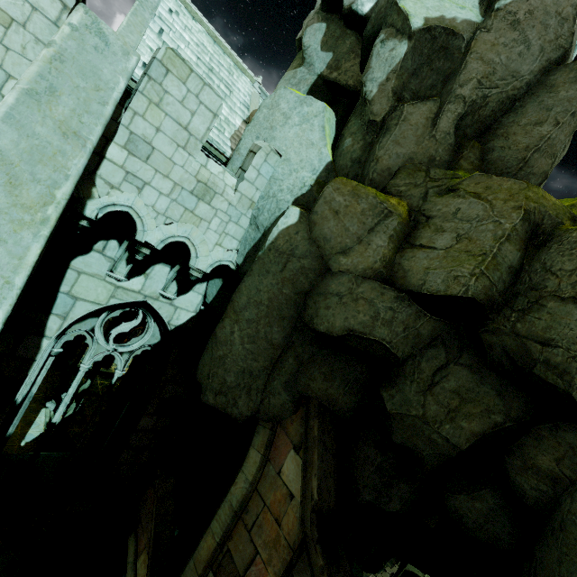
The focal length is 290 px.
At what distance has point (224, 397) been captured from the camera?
6.79 meters

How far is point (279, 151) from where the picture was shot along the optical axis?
6.99 m

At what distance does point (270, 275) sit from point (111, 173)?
3481 millimetres

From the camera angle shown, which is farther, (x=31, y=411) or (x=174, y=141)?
(x=31, y=411)

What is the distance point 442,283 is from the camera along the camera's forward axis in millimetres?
4555

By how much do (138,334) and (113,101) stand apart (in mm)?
30177

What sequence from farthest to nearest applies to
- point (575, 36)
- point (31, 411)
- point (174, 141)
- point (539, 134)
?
1. point (31, 411)
2. point (575, 36)
3. point (539, 134)
4. point (174, 141)

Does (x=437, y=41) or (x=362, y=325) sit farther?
(x=437, y=41)

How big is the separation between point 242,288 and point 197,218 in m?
1.82

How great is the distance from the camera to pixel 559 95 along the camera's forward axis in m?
6.05

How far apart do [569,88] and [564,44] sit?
1197 mm

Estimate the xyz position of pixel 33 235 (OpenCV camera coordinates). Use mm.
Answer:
(-2690, -557, 3047)

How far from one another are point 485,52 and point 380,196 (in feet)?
13.0

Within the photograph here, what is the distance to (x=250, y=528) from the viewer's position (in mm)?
5941

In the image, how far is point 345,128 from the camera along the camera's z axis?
7.57m

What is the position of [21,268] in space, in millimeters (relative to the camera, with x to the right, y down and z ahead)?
(-2693, -204, 2906)

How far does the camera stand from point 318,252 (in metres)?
6.20

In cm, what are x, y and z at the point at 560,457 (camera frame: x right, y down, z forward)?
(348, 217, 370)

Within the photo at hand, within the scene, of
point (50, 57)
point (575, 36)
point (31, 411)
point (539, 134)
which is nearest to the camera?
point (50, 57)

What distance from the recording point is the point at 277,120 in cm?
708

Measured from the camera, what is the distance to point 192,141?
575 cm

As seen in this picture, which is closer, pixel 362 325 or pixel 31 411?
pixel 362 325

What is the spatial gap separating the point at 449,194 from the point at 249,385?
231 inches
